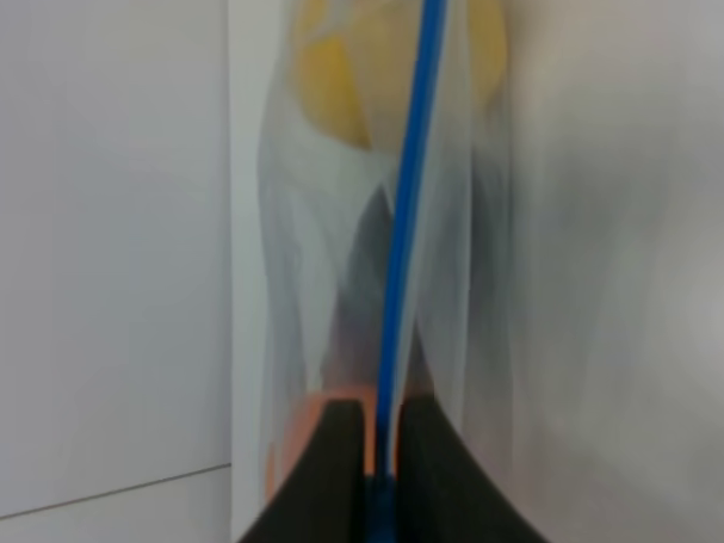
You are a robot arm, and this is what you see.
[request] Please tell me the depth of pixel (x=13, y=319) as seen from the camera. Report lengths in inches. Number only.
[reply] 18.0
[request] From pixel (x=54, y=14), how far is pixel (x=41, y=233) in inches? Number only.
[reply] 5.1
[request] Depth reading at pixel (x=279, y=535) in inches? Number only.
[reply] 3.2
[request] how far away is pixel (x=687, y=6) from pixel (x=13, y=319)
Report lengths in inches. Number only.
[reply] 16.3
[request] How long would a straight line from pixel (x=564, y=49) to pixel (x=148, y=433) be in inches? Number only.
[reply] 16.1
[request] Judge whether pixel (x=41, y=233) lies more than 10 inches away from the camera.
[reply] yep
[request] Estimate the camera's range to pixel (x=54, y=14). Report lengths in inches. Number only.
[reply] 16.9
